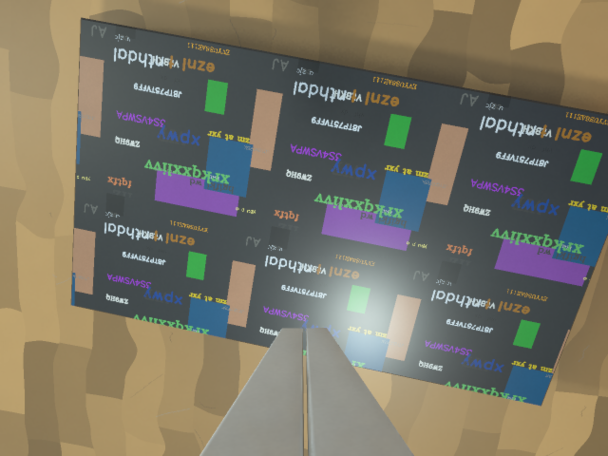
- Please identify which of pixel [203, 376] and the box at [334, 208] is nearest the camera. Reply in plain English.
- The box at [334, 208] sits closer.
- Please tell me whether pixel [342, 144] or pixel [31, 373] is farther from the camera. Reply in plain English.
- pixel [31, 373]
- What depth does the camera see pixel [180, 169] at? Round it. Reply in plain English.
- Estimated at 20cm.
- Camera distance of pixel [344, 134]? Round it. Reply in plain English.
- It's about 19cm away.
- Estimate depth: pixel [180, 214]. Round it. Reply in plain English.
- 21cm or so.
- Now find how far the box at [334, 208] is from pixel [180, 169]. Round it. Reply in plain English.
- Around 7cm.
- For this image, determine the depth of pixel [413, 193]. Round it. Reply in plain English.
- That's 19cm.
